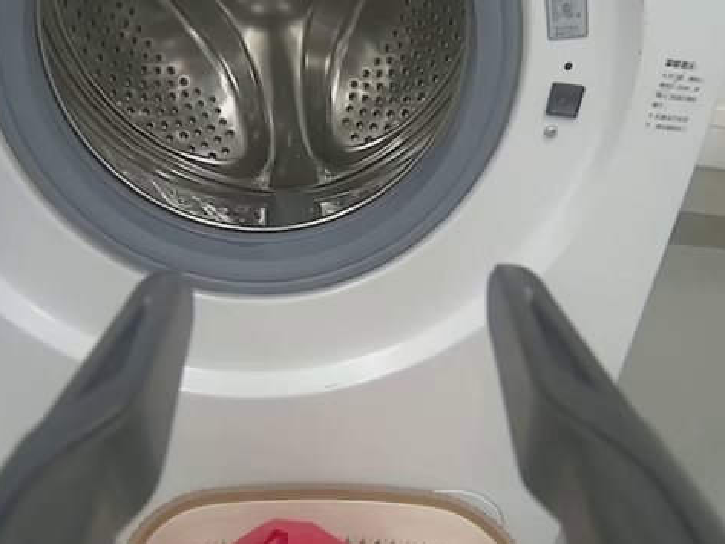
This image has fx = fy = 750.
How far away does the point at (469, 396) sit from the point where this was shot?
58.1 cm
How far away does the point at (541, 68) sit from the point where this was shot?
47.6 cm
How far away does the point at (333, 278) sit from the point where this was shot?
54.0 cm
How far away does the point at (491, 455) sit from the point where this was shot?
61.3 cm
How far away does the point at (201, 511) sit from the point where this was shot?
58.1 cm
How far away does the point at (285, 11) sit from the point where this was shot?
79.1 cm
